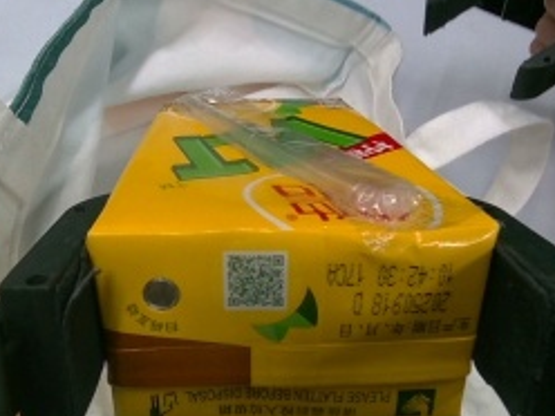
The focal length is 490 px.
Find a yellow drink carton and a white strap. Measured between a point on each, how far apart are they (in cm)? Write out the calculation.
Yellow drink carton: at (289, 312), depth ≈ 7.1 cm
White strap: at (468, 126), depth ≈ 23.6 cm
Offset in the image plane ≈ 11.8 cm
Depth offset = 23.6 - 7.1 = 16.5 cm
Distance = √(offset in the image plane² + depth offset²) = √(11.8² + 16.5²) = 20.3 cm
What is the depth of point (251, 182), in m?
0.083
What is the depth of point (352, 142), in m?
0.107
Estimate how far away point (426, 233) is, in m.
0.068
